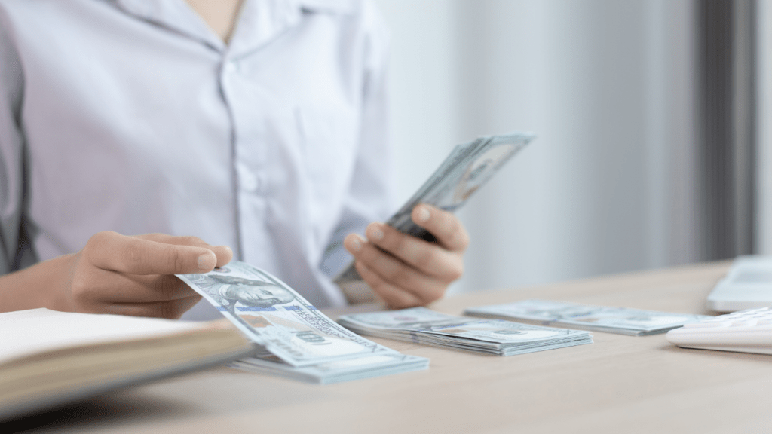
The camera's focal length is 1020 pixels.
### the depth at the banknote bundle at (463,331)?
That's 582 millimetres.

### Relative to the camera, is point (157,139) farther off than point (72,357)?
yes

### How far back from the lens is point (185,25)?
Roughly 845 millimetres.

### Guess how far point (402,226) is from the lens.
745 millimetres or so.

